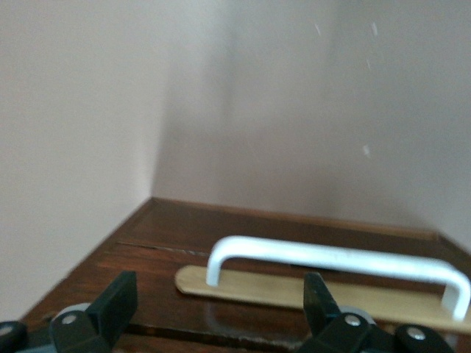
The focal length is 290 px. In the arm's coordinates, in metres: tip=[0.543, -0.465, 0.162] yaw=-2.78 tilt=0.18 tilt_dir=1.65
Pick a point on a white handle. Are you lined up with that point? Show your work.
White handle: pixel (427, 270)
Where the gripper would land: (223, 265)
Error right in the picture ≈ 0.128 m
Error up in the picture ≈ 0.000 m
Picture right, in the arm's axes = (cos(yaw), sin(yaw)) = (cos(-2.78), sin(-2.78)) = (-0.935, -0.354)
Picture up, in the arm's axes = (-sin(yaw), cos(yaw)) = (0.354, -0.935)
Move = error right × picture right + error up × picture up = 0.128 × (-0.935, -0.354) + 0.000 × (0.354, -0.935) = (-0.120, -0.045) m
Goal = tip + move = (0.543, -0.465) + (-0.120, -0.045) = (0.423, -0.510) m
Distance to move = √((-0.120)² + (-0.045)²) = 0.128 m
Lined up (within 0.02 m)? 0.128 ≥ 0.02, so no
